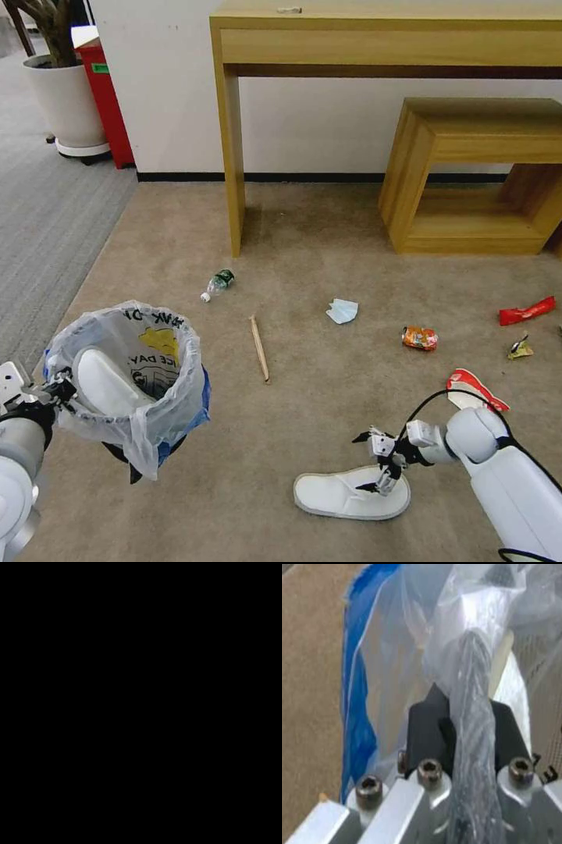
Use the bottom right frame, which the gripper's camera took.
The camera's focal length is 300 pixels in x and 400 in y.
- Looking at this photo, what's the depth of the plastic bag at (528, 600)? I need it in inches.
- I'd estimate 5.9 inches.
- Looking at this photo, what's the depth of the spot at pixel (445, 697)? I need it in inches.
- I'd estimate 5.0 inches.
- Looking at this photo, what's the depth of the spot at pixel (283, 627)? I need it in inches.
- I'd estimate 21.1 inches.
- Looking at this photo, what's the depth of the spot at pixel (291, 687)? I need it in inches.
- I'd estimate 19.5 inches.
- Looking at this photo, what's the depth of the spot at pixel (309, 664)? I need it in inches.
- I'd estimate 20.5 inches.
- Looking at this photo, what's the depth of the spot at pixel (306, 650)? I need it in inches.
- I'd estimate 20.9 inches.
